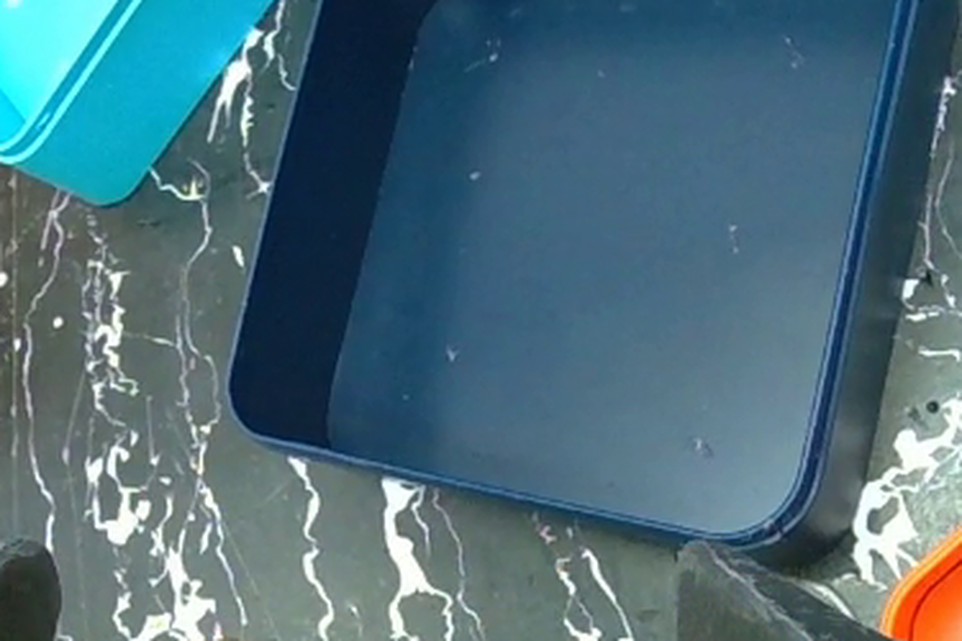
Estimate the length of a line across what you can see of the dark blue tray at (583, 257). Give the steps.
True size ≈ 19.3 cm
Edge pixels: (302, 87), (916, 220)
Size in the image = √((916 - 302)² + (220 - 87)²) = 628 px
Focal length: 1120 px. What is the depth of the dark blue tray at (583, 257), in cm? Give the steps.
Distance = focal length · true size / size in the image = 1120 · 19.3 / 628 = 34.4 cm
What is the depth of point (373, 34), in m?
0.39
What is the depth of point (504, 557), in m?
0.36
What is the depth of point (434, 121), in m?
0.40
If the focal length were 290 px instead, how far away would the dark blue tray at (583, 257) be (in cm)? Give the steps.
Distance = focal length · true size / size in the image = 290 · 19.3 / 628 = 8.9 cm
